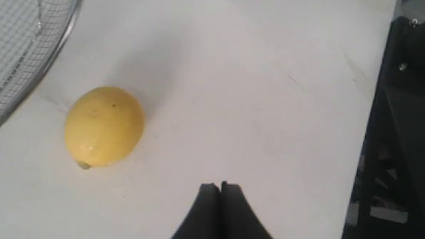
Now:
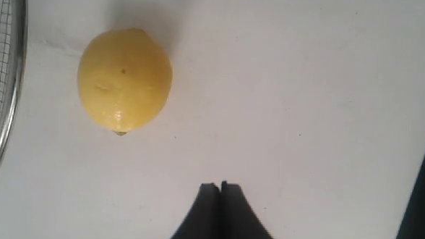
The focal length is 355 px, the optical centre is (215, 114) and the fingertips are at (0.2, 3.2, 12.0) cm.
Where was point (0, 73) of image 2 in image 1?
[0, 104]
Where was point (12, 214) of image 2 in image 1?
out of view
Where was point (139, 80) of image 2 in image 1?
[123, 114]
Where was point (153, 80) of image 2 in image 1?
[132, 120]
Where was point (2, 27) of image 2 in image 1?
[20, 73]
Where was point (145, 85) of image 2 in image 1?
[126, 121]
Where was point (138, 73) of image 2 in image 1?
[123, 110]
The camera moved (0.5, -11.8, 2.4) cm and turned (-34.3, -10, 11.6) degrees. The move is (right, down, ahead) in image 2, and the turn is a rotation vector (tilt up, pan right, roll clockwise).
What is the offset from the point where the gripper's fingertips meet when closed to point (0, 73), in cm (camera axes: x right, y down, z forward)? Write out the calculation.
Same point in image 1: (0, 104)
Lens distortion: small
With the camera's turn undone = (0, 104) rotated by (34.3, 10, -11.6) degrees = (29, -82)
Shift in y = -82 - 73 = -155 px
Pixels from centre = -82 - 114 = -196 px
Depth = (focal length * move down - pixels from centre * move ahead) / shift = (355 * (-11.8) - (-196) * 2.4) / (-155) = (-4189 - (-470.4)) / (-155) = -3718.6 / (-155) = 24.0 cm
Right of the camera ~ -14.3 cm
Down from the camera ~ -2.8 cm
From the fingertips = (right, down, depth) - fingertips = (-14.3, -2.8, 24.0) - (0.2, 3.2, 12.0) = (-14.5, -6.0, 12.0) cm
Between the fingers? no
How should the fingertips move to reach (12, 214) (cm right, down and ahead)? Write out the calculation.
Same point in image 1: out of view, so can't triangulate
Depth ~ 26.8 cm
Right of the camera ~ -15.1 cm
Down from the camera ~ 7.4 cm
From the fingertips = (right, down, depth) - fingertips = (-15.1, 7.4, 26.8) - (0.2, 3.2, 12.0) = (-15.3, 4.2, 14.8) cm
Between the fingers? no
